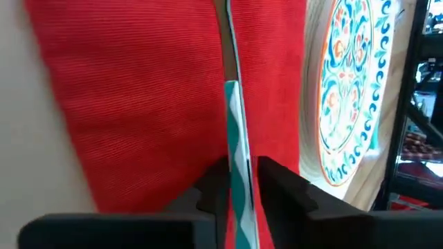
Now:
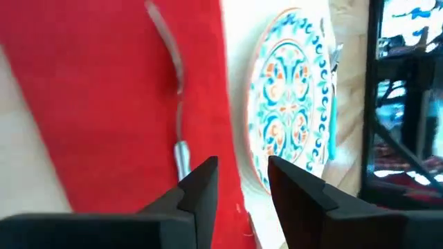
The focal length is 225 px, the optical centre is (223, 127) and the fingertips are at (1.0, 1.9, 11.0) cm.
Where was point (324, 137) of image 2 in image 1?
[375, 119]
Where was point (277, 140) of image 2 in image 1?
[332, 112]
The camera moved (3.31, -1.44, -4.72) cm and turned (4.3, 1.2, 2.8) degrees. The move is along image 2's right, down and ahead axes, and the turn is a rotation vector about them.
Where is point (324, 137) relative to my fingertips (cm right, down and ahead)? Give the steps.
Match in image 1: (375, 119)
Lens distortion: small
With the camera's turn undone = (375, 119) rotated by (-4.3, -1.2, -2.8) degrees = (368, 129)
Parallax in x = 368 - 324 = 44 px
Pixels from centre = 368 - 223 = 145 px
Depth = (focal length · move right - pixels from centre · move ahead) / parallax = (225 · 3.31 - 145 · (-4.72)) / 44 = (744.75 - (-684.4)) / 44 = 1429.15 / 44 = 32.5 cm
Right of the camera ≈ 14.8 cm
Down from the camera ≈ 1.5 cm
From the fingertips = (right, down, depth) - fingertips = (14.8, 1.5, 32.5) - (1.0, 1.9, 11.0) = (13.8, -0.4, 21.5) cm
Between the fingers? no
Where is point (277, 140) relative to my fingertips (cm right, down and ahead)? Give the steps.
Match in image 1: (332, 112)
Lens distortion: small
With the camera's turn undone = (332, 112) rotated by (-4.3, -1.2, -2.8) degrees = (325, 124)
Parallax in x = 325 - 277 = 48 px
Pixels from centre = 325 - 223 = 102 px
Depth = (focal length · move right - pixels from centre · move ahead) / parallax = (225 · 3.31 - 102 · (-4.72)) / 48 = (744.75 - (-481.44)) / 48 = 1226.19 / 48 = 25.5 cm
Right of the camera = (x - centre x) · depth / focal length = (277 - 223) · 25.5 / 225 = 6.1 cm
Down from the camera = (y - centre y) · depth / focal length = (140 - 127) · 25.5 / 225 = 1.5 cm
From the fingertips = (right, down, depth) - fingertips = (6.1, 1.5, 25.5) - (1.0, 1.9, 11.0) = (5.1, -0.4, 14.5) cm
Between the fingers? no
